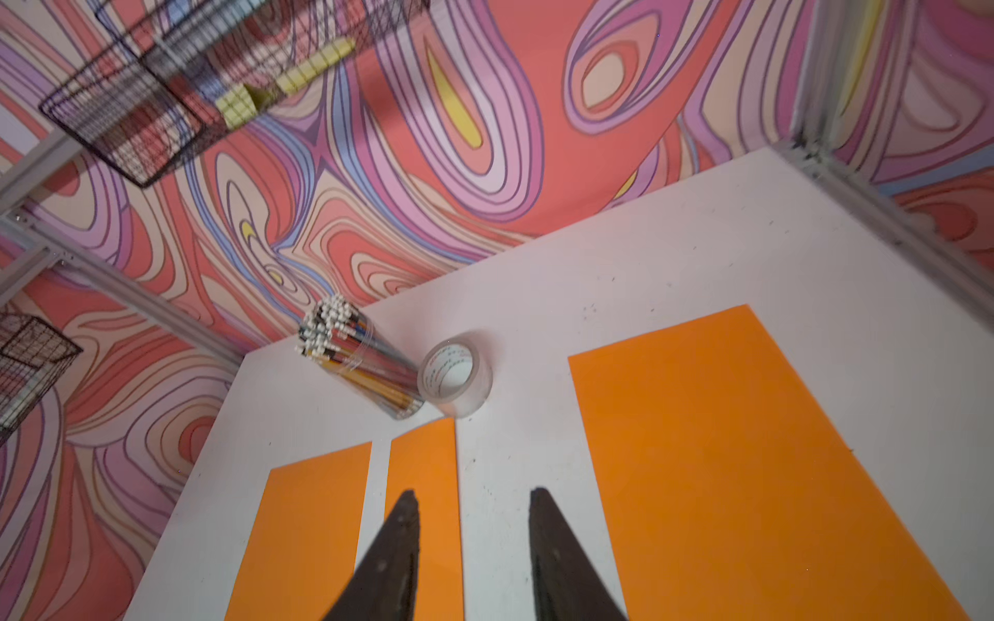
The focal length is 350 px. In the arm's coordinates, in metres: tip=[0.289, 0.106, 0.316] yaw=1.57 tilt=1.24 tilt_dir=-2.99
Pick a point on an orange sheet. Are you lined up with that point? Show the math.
Orange sheet: at (754, 527)
Where the gripper would land if it went straight down: (629, 610)
Gap right in the picture ≈ 0.116 m
Gap up in the picture ≈ 0.049 m
Picture right, in the arm's axes = (cos(yaw), sin(yaw)) = (cos(1.57), sin(1.57)) = (0.001, 1.000)
Picture up, in the arm's axes = (-sin(yaw), cos(yaw)) = (-1.000, 0.001)
Move = gap right × picture right + gap up × picture up = 0.116 × (0.001, 1.000) + 0.049 × (-1.000, 0.001) = (-0.049, 0.116) m
Goal = tip + move = (0.289, 0.106) + (-0.049, 0.116) = (0.240, 0.222) m
Distance to move = √((-0.049)² + 0.116²) = 0.126 m
Lined up (within 0.02 m)? 0.126 ≥ 0.02, so no
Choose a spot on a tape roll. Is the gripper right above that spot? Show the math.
Tape roll: at (453, 373)
Where the gripper would land if it went straight down: (629, 610)
Gap right in the picture ≈ -0.184 m
Gap up in the picture ≈ 0.265 m
Picture right, in the arm's axes = (cos(yaw), sin(yaw)) = (cos(1.57), sin(1.57)) = (0.001, 1.000)
Picture up, in the arm's axes = (-sin(yaw), cos(yaw)) = (-1.000, 0.001)
Move = gap right × picture right + gap up × picture up = -0.184 × (0.001, 1.000) + 0.265 × (-1.000, 0.001) = (-0.265, -0.184) m
Goal = tip + move = (0.289, 0.106) + (-0.265, -0.184) = (0.024, -0.078) m
Distance to move = √((-0.265)² + (-0.184)²) = 0.323 m
Lined up (within 0.02 m)? 0.323 ≥ 0.02, so no
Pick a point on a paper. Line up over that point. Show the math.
Paper: at (422, 451)
Where the gripper would land if it went straight down: (629, 610)
Gap right in the picture ≈ -0.228 m
Gap up in the picture ≈ 0.163 m
Picture right, in the arm's axes = (cos(yaw), sin(yaw)) = (cos(1.57), sin(1.57)) = (0.001, 1.000)
Picture up, in the arm's axes = (-sin(yaw), cos(yaw)) = (-1.000, 0.001)
Move = gap right × picture right + gap up × picture up = -0.228 × (0.001, 1.000) + 0.163 × (-1.000, 0.001) = (-0.163, -0.228) m
Goal = tip + move = (0.289, 0.106) + (-0.163, -0.228) = (0.126, -0.122) m
Distance to move = √((-0.163)² + (-0.228)²) = 0.280 m
Lined up to begin with (within 0.02 m)? 0.280 ≥ 0.02, so no
